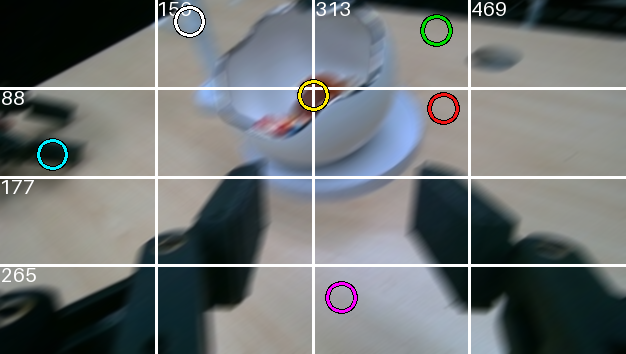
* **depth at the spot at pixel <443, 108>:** 0.313 metres.
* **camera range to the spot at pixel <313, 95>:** 0.275 metres.
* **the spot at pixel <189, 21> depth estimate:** 0.301 metres.
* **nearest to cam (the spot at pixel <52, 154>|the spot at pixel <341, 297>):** The spot at pixel <341, 297>.
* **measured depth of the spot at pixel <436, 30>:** 0.417 metres.
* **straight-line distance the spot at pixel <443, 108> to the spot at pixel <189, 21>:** 0.258 metres.
